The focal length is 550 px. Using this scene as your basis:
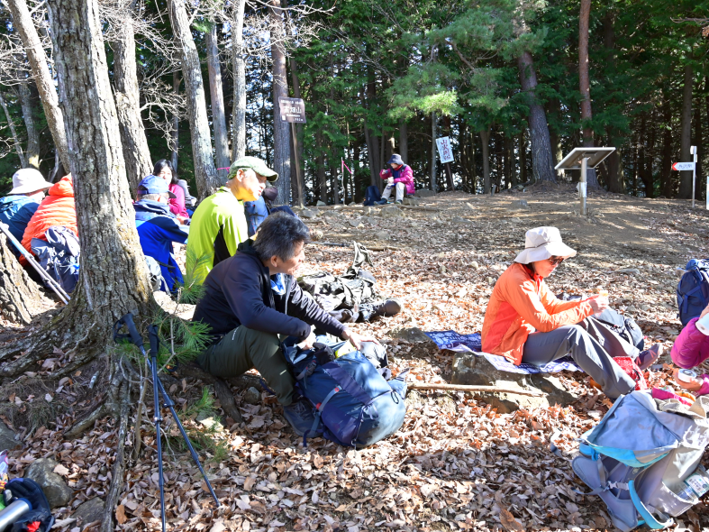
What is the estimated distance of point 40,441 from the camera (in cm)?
328

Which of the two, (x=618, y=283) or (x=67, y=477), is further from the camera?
(x=618, y=283)

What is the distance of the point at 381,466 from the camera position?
127 inches

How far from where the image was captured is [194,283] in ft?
12.0

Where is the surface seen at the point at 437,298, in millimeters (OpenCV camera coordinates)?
(964, 369, 6316)

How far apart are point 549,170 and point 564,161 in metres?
5.45

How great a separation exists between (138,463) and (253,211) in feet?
9.59

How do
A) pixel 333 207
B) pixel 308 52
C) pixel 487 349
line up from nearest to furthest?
1. pixel 487 349
2. pixel 333 207
3. pixel 308 52

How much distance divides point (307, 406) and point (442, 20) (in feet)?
50.1

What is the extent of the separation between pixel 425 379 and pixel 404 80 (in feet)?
35.8

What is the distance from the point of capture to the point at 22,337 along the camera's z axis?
4.17m

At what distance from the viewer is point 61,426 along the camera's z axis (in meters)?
3.39

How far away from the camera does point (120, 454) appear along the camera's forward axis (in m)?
3.03

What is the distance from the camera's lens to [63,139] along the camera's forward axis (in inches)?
287

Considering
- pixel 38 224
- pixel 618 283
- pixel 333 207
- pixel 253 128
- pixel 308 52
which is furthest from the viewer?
pixel 253 128

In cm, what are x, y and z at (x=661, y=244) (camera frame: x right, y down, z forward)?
(554, -38, 967)

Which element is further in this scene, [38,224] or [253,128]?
[253,128]

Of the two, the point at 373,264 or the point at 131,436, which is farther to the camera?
the point at 373,264

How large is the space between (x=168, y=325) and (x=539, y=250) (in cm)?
263

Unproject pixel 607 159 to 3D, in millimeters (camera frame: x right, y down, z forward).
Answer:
(9305, -3924, 19752)

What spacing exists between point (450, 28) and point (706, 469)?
12641mm

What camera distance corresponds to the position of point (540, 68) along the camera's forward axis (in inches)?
640

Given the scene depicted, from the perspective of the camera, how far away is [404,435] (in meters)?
3.57
